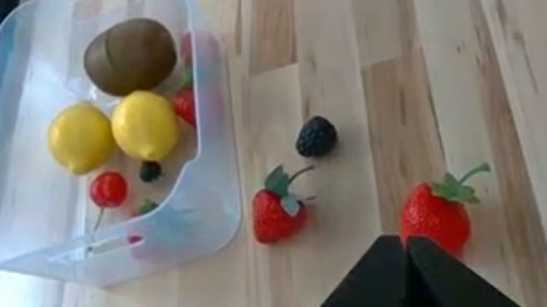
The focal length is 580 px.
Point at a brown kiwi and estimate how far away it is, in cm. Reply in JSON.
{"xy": [129, 52], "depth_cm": 39.0}
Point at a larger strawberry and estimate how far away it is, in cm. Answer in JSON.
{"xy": [437, 213], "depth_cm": 29.3}
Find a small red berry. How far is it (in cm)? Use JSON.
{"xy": [106, 188], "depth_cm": 38.5}
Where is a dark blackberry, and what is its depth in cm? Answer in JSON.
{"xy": [317, 136], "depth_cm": 35.2}
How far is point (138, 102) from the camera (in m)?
0.376
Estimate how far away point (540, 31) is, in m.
0.361
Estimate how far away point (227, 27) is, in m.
0.441
